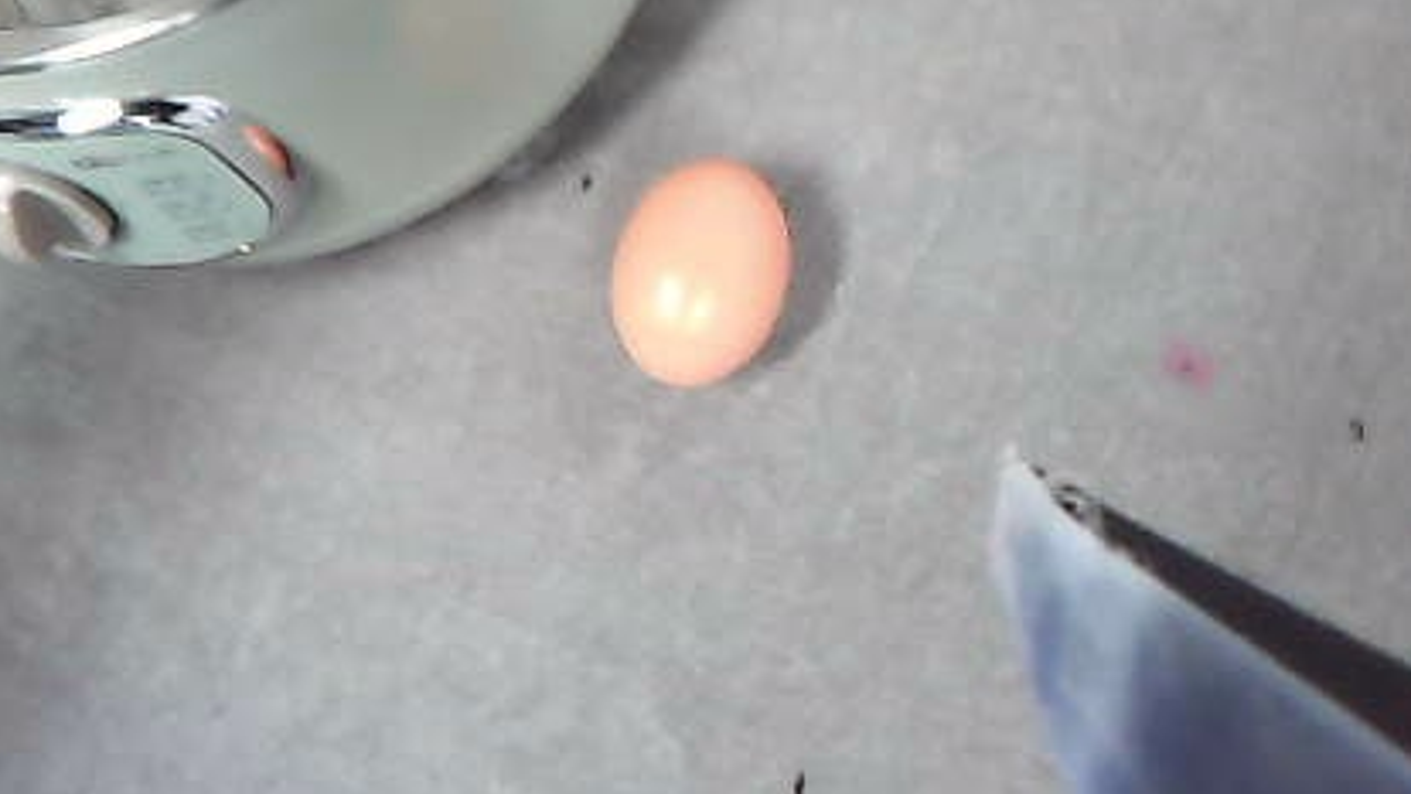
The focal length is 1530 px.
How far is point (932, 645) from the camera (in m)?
0.350
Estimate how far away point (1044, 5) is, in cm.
40.1
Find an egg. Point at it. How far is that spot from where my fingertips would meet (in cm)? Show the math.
Where the fingertips would meet: at (503, 500), depth ≈ 13.4 cm
Egg: at (700, 257), depth ≈ 36.5 cm
Forward = object depth - fingertip depth = 36.5 - 13.4 = 23.1 cm
Right of the fingertips ≈ 4.7 cm
Down from the fingertips ≈ -1.3 cm
Distance = √(forward² + right² + down²) = √(23.1² + 4.7² + (-1.3)²) = 23.6 cm
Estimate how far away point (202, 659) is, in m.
0.403
